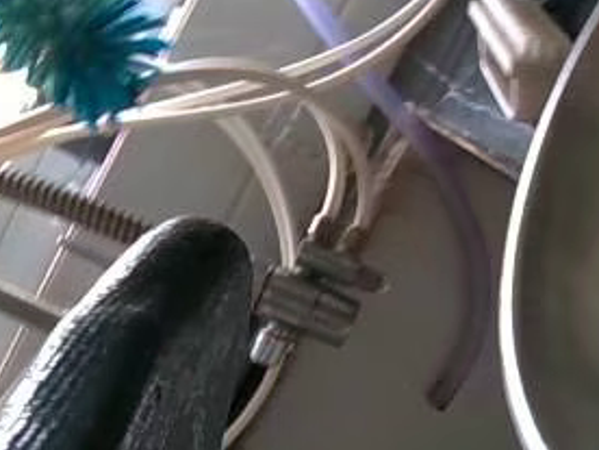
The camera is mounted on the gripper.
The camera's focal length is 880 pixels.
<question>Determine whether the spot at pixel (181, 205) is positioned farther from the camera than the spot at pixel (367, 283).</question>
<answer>Yep</answer>
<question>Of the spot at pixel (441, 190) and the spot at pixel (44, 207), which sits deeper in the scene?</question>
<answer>The spot at pixel (441, 190), I'd say.</answer>
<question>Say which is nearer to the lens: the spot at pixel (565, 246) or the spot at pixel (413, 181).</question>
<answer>The spot at pixel (565, 246) is nearer.</answer>
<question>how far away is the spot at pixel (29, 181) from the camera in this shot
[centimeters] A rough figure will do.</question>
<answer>Estimated at 38 cm.</answer>
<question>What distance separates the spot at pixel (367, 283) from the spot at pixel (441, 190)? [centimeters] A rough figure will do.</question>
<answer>~12 cm</answer>
